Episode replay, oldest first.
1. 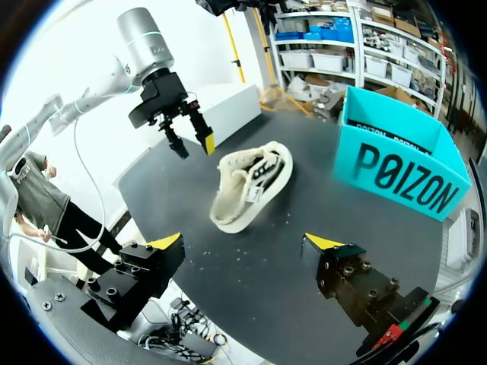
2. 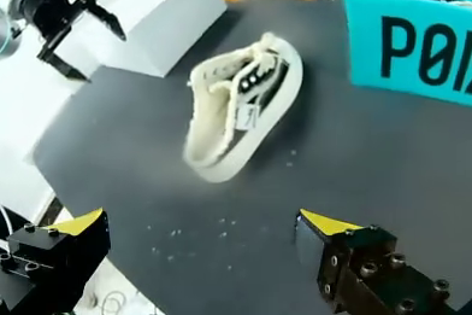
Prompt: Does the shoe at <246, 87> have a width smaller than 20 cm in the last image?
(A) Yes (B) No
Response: (A) Yes

